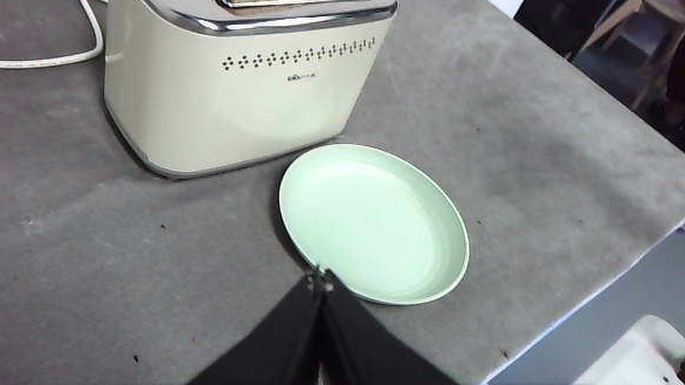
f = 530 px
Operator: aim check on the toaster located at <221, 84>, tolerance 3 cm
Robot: no
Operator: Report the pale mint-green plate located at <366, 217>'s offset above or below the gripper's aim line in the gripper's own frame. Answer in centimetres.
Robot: down by 15.5 cm
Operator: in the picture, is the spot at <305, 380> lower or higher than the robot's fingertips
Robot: lower
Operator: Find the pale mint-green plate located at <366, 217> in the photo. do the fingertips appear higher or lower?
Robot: lower
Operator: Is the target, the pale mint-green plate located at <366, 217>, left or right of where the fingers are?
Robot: right
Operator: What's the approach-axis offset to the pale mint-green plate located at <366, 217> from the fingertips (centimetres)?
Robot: 38.1 cm
